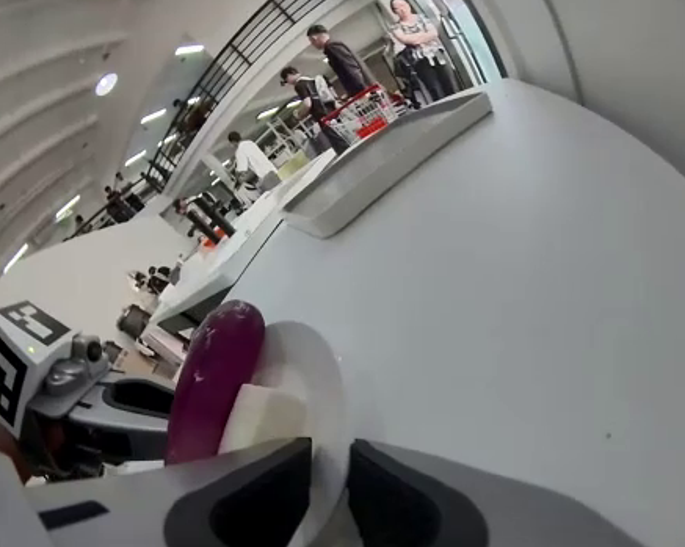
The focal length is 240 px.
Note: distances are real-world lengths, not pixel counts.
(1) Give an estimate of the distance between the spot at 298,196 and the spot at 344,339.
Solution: Roughly 16.8 inches
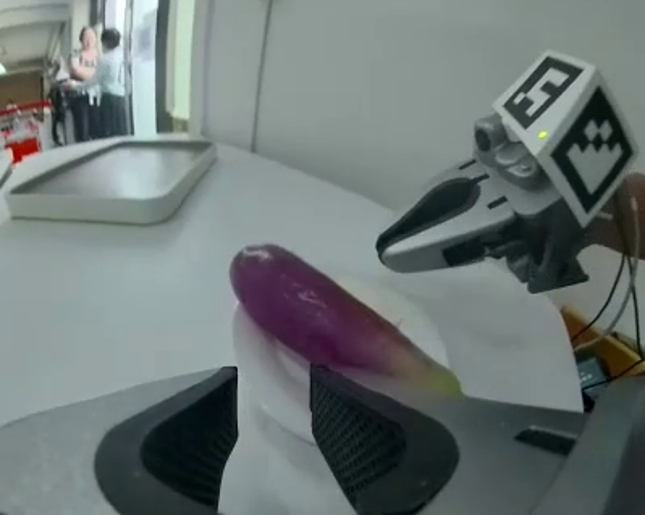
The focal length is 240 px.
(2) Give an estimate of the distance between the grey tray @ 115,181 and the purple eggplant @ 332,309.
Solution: Roughly 15.5 inches
